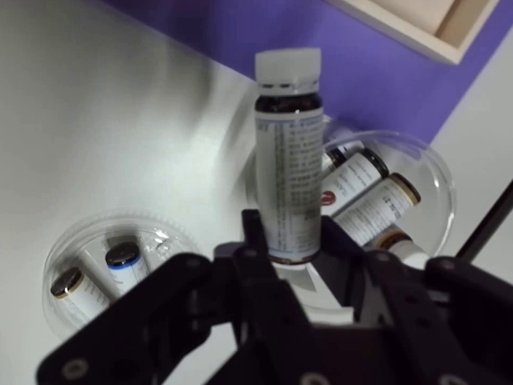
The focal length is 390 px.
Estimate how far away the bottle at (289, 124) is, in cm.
14.6
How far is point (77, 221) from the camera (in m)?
0.270
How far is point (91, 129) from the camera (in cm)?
24.7
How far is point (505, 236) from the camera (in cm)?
33.4
